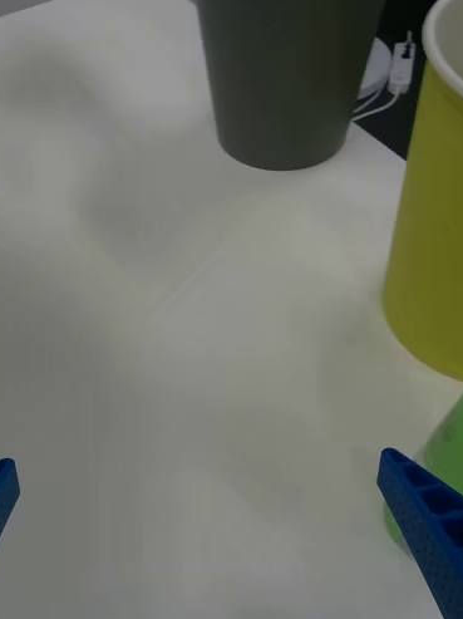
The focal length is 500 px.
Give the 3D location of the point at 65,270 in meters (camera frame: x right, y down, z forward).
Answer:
(-0.167, -0.039, 0.489)

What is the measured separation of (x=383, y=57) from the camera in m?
2.036

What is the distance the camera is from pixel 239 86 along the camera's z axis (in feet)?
1.640

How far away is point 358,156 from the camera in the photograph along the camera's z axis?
1.922 ft

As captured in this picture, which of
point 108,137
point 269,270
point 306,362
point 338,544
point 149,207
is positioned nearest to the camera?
point 338,544

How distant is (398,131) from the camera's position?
180.5 centimetres

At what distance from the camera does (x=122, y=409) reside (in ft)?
1.299

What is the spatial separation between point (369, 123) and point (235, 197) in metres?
1.490

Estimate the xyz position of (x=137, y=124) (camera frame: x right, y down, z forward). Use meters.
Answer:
(-0.122, -0.238, 0.637)

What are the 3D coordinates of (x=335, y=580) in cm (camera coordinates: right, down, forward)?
(6.8, 17.8, 32.0)

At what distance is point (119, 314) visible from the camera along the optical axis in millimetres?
455

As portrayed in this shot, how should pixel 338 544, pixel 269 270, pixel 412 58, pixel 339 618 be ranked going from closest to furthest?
pixel 339 618 < pixel 338 544 < pixel 269 270 < pixel 412 58

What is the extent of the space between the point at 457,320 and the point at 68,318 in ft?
1.068

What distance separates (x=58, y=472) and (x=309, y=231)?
330 millimetres

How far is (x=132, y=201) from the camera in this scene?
549 mm

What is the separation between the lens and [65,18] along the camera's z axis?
82.9 centimetres

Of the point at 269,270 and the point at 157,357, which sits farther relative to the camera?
the point at 269,270

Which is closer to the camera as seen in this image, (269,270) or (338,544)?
(338,544)

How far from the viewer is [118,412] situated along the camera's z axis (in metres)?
0.394

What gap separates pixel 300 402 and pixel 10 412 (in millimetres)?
237

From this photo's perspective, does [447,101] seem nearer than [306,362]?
Yes

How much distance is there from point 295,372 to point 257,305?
0.076 metres

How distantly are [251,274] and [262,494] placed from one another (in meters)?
0.210
